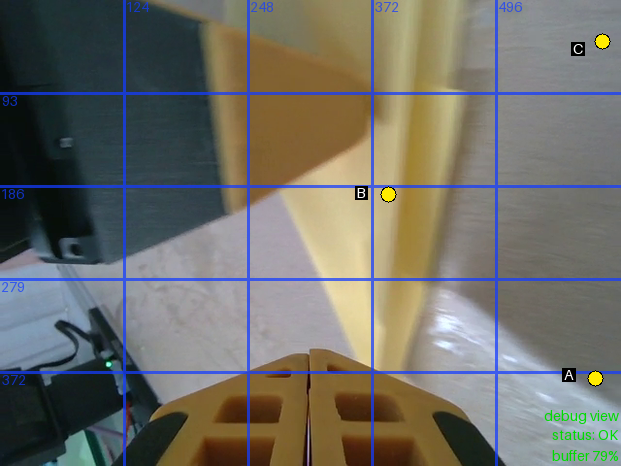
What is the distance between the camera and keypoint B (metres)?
Roughly 0.111 m from the viewpoint.
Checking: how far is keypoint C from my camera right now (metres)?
About 0.069 m.
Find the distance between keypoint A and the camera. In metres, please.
0.083 m.
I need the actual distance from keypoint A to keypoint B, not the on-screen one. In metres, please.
About 0.065 m, straight-line.
